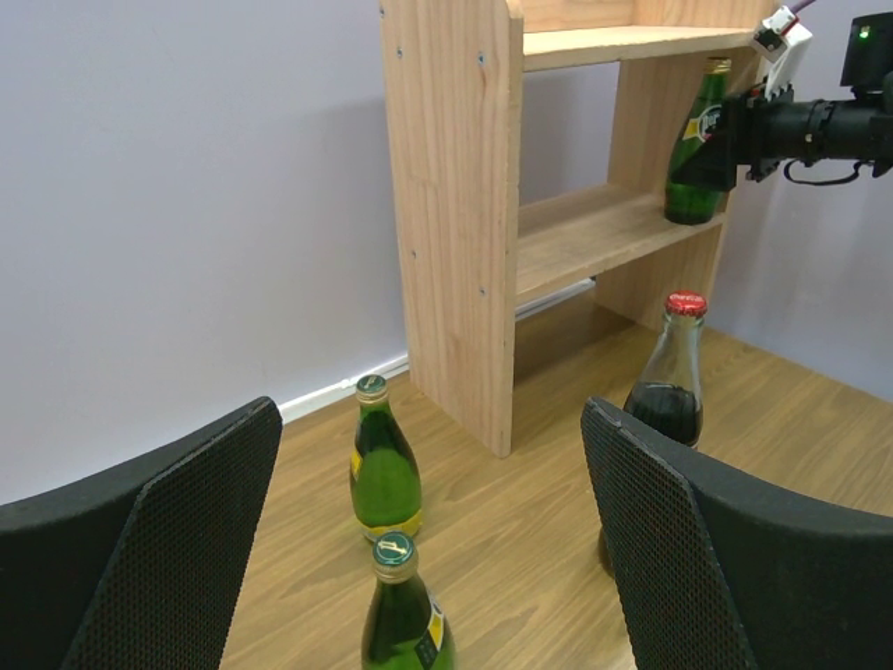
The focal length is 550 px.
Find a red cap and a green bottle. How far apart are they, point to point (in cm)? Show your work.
Red cap: pixel (687, 303), depth ≈ 37.3 cm
Green bottle: pixel (408, 635), depth ≈ 34.2 cm
Gap across the image ≈ 28.4 cm
Depth gap = 37.3 - 34.2 = 3.1 cm
Straight-line distance = √(gap across the image² + depth gap²) = √(28.4² + 3.1²) = 28.6 cm
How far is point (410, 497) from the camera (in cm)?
52.4
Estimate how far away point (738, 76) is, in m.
0.644
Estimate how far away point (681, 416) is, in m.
0.404
